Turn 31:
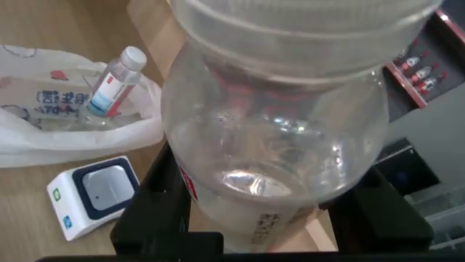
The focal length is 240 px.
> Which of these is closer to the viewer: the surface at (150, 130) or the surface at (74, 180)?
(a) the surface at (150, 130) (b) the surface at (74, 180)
(b) the surface at (74, 180)
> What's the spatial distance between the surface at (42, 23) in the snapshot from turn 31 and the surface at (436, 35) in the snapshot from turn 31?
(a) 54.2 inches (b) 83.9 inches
(b) 83.9 inches
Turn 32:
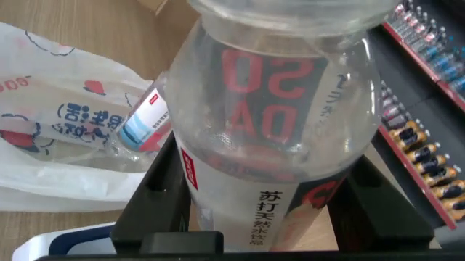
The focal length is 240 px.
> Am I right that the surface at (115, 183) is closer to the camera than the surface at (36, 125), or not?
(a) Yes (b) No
(a) Yes
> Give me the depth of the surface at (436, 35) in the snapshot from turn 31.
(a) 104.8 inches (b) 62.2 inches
(b) 62.2 inches
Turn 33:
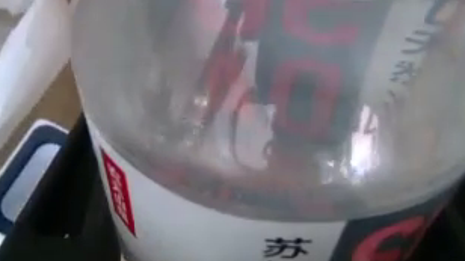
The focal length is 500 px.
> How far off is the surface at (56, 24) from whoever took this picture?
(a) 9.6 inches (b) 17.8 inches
(b) 17.8 inches
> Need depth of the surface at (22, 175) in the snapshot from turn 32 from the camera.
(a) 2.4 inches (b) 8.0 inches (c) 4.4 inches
(b) 8.0 inches
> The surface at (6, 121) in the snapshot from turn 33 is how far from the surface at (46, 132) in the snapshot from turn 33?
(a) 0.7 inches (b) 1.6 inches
(b) 1.6 inches
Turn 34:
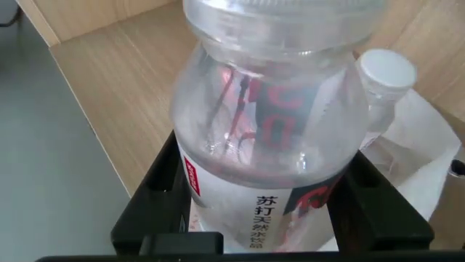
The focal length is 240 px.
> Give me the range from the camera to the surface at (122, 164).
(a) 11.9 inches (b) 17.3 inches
(a) 11.9 inches
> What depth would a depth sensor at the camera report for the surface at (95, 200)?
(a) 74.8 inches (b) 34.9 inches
(b) 34.9 inches
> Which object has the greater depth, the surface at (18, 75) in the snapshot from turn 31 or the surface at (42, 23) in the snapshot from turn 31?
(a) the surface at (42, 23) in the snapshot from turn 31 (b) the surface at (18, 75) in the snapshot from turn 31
(a) the surface at (42, 23) in the snapshot from turn 31
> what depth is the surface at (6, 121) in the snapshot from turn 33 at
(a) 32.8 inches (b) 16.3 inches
(b) 16.3 inches
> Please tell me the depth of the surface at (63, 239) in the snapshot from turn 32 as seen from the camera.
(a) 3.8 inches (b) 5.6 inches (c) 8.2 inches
(c) 8.2 inches
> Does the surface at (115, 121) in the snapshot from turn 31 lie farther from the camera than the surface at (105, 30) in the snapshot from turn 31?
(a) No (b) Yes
(a) No
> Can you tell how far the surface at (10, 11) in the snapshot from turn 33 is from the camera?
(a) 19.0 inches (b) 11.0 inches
(a) 19.0 inches
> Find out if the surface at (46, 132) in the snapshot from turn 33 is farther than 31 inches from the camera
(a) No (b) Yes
(a) No
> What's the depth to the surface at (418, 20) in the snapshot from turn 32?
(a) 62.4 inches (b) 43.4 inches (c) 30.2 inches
(a) 62.4 inches
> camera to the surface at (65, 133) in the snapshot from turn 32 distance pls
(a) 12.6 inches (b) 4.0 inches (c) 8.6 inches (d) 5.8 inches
(a) 12.6 inches
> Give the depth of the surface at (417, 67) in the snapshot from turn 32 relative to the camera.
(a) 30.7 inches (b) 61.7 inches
(b) 61.7 inches
